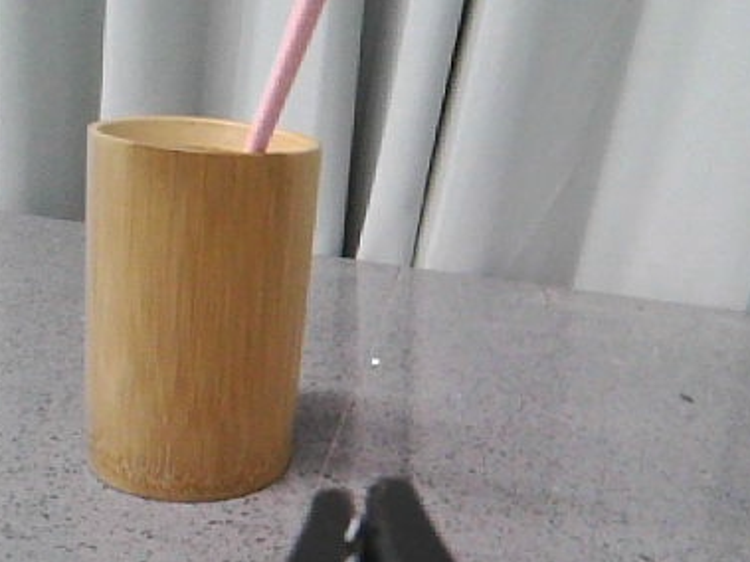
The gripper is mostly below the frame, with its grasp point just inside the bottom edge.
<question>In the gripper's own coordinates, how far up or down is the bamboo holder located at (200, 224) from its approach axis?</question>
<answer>down: 20 mm</answer>
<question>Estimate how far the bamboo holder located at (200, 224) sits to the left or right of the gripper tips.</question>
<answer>left: 56 mm</answer>
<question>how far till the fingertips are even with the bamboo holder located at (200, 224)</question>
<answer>207 mm</answer>
